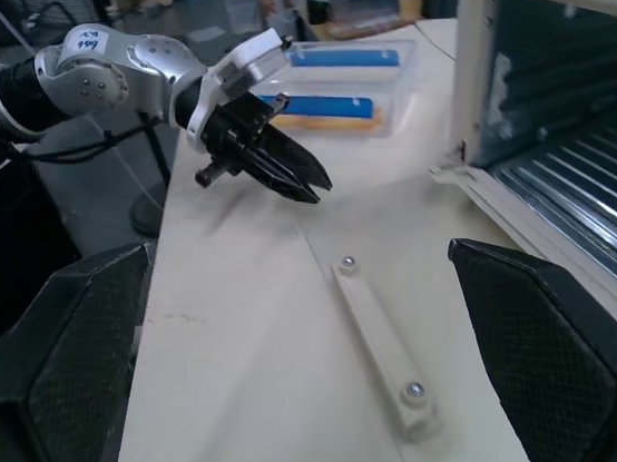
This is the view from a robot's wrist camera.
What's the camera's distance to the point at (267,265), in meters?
Approx. 0.372 m
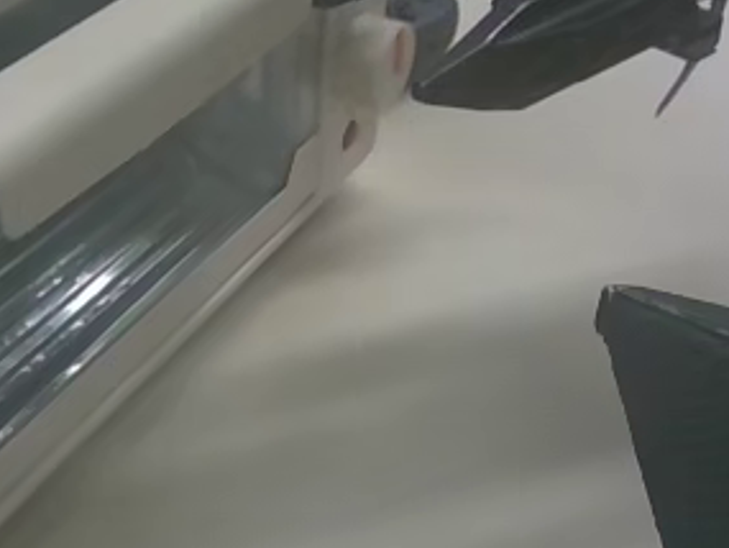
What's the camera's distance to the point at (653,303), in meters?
Approx. 0.101 m
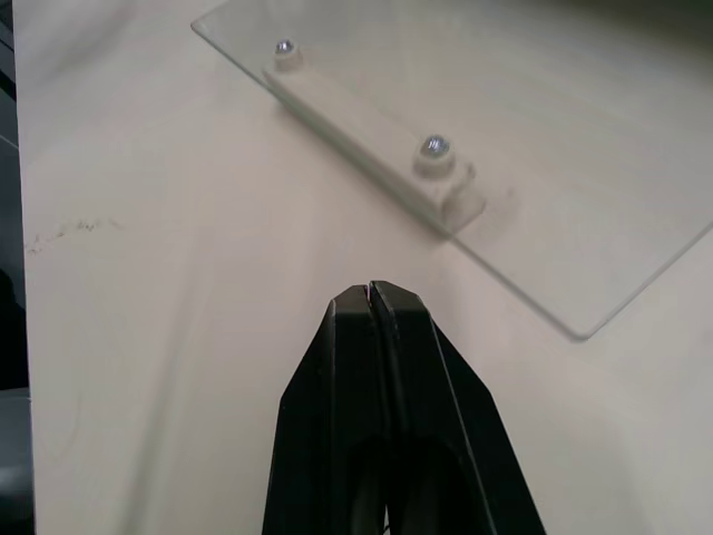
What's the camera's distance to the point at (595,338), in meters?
Approx. 0.138 m
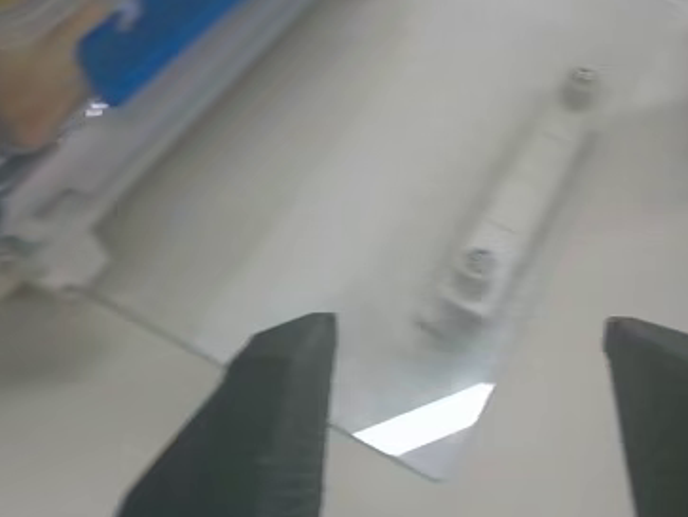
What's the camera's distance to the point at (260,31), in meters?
Approx. 0.283 m
